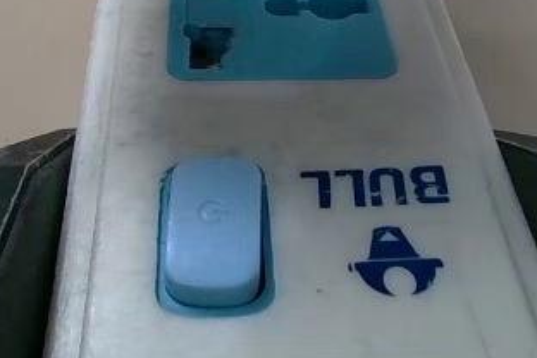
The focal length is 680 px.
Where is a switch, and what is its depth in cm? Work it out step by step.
Position in the image: (217, 193)
Edges: (213, 159), (213, 307)
Apparent size = 307 − 159 = 148 px
Real size ≈ 1.6 cm
Distance from the camera = focal length × real size ÷ apparent size = 680 × 1.6 ÷ 148 = 7.4 cm
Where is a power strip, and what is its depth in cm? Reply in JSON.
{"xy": [296, 257], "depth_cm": 7.2}
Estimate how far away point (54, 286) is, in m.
0.071
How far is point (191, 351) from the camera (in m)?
0.066
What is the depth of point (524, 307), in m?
0.068
